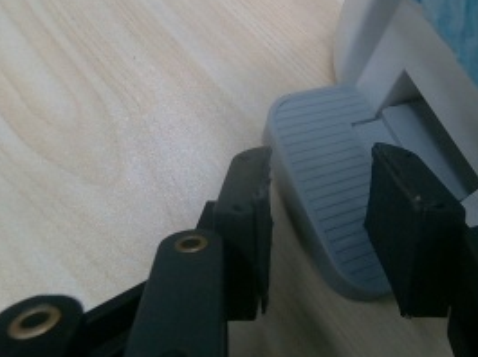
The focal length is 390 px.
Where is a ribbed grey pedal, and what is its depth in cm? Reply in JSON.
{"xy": [320, 157], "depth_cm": 11.0}
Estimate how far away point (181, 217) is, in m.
0.112
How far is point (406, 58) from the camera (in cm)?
11.7
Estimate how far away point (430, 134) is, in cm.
11.3
